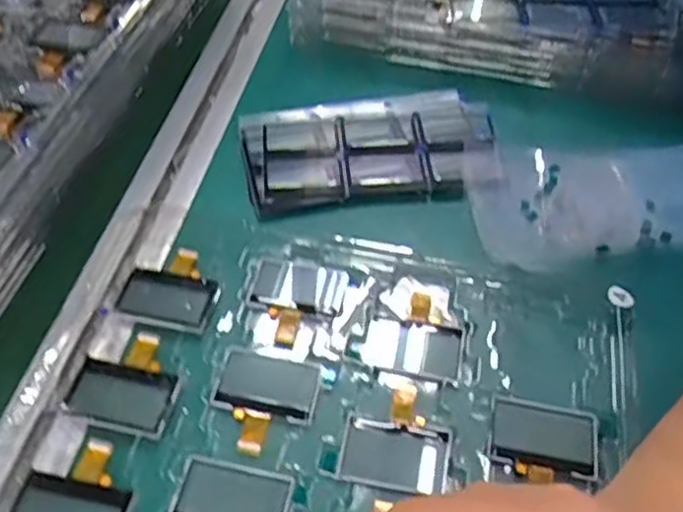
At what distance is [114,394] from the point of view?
0.324 metres

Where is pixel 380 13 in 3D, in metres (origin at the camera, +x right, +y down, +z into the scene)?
(0.026, -0.160, 0.475)

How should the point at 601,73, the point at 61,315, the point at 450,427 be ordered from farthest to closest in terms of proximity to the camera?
the point at 601,73 > the point at 61,315 > the point at 450,427

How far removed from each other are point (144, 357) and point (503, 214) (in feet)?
0.676

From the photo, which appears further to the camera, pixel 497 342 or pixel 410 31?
pixel 410 31

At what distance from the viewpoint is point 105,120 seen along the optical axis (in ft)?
1.419

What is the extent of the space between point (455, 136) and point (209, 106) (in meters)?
0.159

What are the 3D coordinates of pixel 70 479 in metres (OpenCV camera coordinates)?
(-0.113, 0.093, 0.300)

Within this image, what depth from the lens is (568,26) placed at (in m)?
0.460

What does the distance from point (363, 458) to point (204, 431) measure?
70 mm

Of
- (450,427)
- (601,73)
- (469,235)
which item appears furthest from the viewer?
(601,73)

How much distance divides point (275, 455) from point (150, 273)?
0.393 ft

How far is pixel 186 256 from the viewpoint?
0.379 meters

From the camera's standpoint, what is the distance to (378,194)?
417 mm

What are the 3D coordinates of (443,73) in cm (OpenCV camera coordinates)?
(6.8, -12.2, 48.1)

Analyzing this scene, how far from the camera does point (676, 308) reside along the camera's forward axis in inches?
14.47

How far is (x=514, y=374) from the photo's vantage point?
335 mm

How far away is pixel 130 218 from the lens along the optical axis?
1.306 feet

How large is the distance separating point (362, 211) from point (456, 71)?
0.134 m

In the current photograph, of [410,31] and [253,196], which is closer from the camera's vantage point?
[253,196]

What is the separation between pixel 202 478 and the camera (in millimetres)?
303

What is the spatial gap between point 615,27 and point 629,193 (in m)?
0.129
